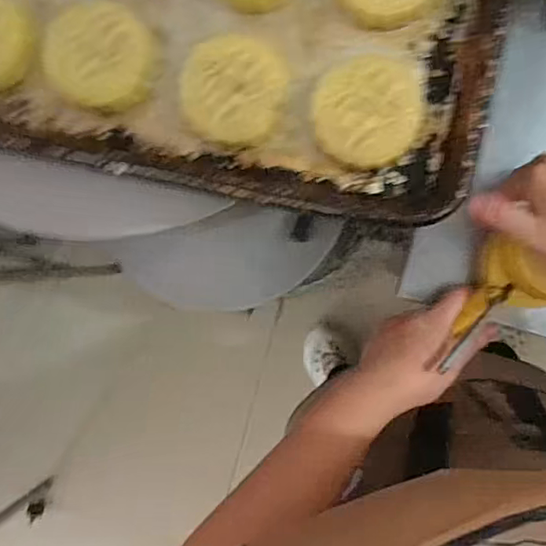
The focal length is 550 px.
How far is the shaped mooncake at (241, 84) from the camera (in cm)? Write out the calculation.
Endpoints: (234, 33), (234, 148)
True size ≈ 7.0 cm
Size in the image = 148 − 33 = 115 px
Depth = focal length × true size ÷ size in the image = 550 × 7.0 ÷ 115 = 33.5 cm
